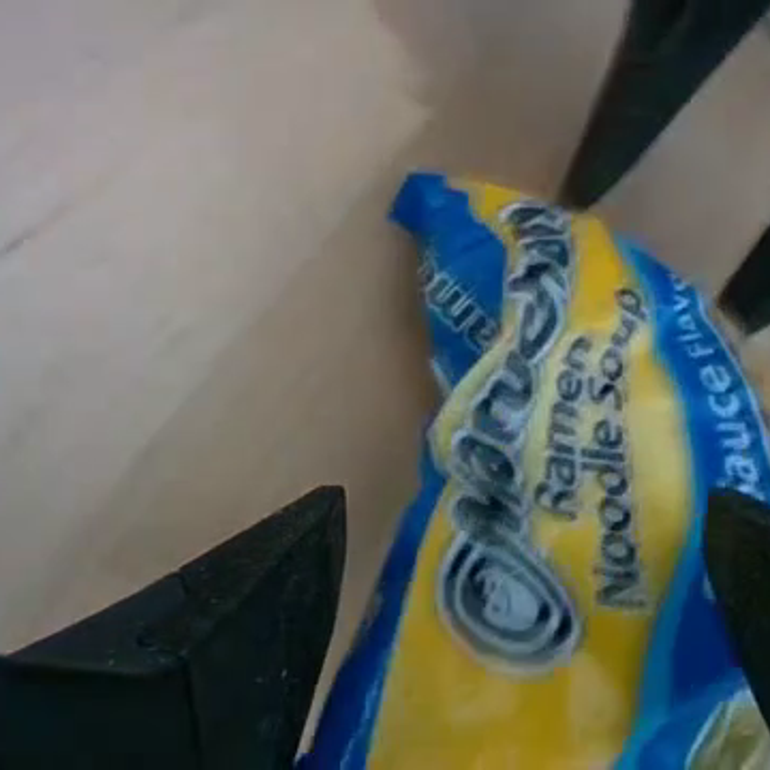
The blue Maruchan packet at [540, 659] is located 2.6cm from the end effector's fingertips.
